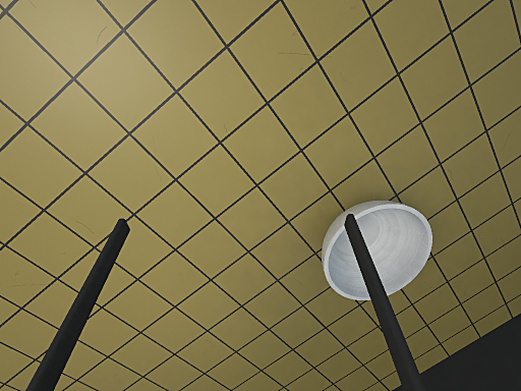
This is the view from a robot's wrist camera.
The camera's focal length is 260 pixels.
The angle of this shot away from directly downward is 24°.
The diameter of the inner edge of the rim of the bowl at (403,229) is 90 mm.
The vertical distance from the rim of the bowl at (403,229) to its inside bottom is 39 mm.
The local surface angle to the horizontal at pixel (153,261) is 0°.
